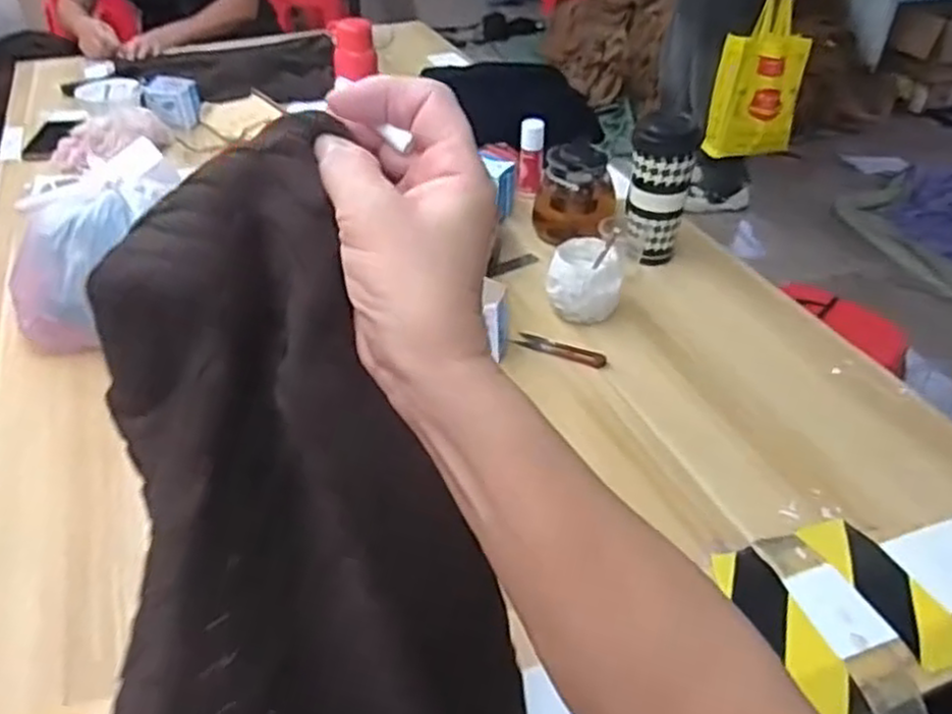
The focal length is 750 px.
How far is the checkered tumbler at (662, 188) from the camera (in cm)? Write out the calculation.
Edge pixels: (673, 115), (641, 265)
Actual size ≈ 20.6 cm
Apparent size = √((673 - 641)² + (265 - 115)²) = 153 px
Distance from the camera = focal length · actual size / apparent size = 750 · 20.6 / 153 = 101.0 cm
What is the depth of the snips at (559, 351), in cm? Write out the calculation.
Edge pixels: (511, 336), (608, 364)
Actual size ≈ 12.2 cm
Apparent size = √((608 - 511)² + (364 - 336)²) = 101 px
Distance from the camera = focal length · actual size / apparent size = 750 · 12.2 / 101 = 90.6 cm
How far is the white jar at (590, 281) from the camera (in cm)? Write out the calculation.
Edge pixels: (585, 237), (585, 325)
Actual size ≈ 11.1 cm
Apparent size = 325 - 237 = 88 px
Distance from the camera = focal length · actual size / apparent size = 750 · 11.1 / 88 = 94.6 cm
